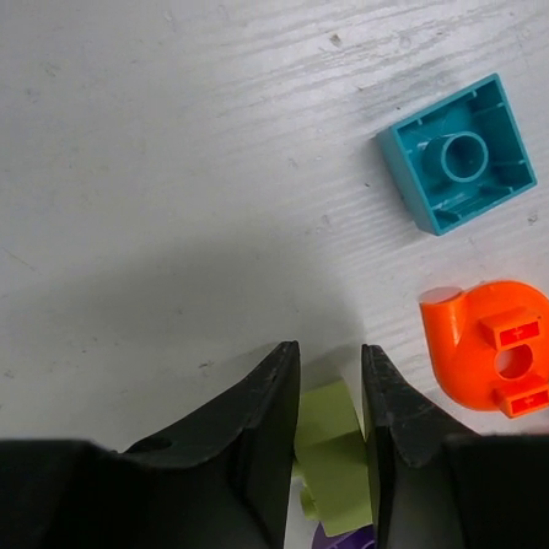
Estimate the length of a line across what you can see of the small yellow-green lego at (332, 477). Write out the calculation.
Real span ≈ 4.1 cm
Edges: (319, 387), (341, 535)
Apparent span = √((341 − 319)² + (535 − 387)²) = 150 px
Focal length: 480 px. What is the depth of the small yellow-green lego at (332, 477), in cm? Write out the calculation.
Depth = focal length × real span / apparent span = 480 × 4.1 / 150 = 13.1 cm
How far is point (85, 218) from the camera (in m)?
0.136
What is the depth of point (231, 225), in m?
0.143
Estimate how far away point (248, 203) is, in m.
0.142
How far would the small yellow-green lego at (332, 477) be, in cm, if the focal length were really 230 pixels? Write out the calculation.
Depth = focal length × real span / apparent span = 230 × 4.1 / 150 = 6.3 cm
